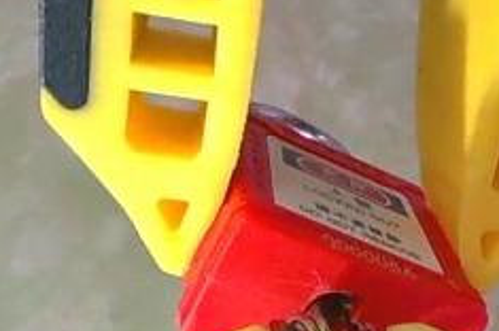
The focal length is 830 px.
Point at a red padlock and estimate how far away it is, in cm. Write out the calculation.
Position in the image: (317, 221)
Opposite edges: (218, 221), (482, 327)
Span in pixels = √((482 - 218)² + (327 - 221)²) = 284 px
Real span ≈ 3.9 cm
Depth = focal length · real span / span in pixels = 830 · 3.9 / 284 = 11.4 cm
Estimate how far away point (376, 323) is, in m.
0.110
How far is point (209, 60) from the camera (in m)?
0.105
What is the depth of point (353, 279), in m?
0.108
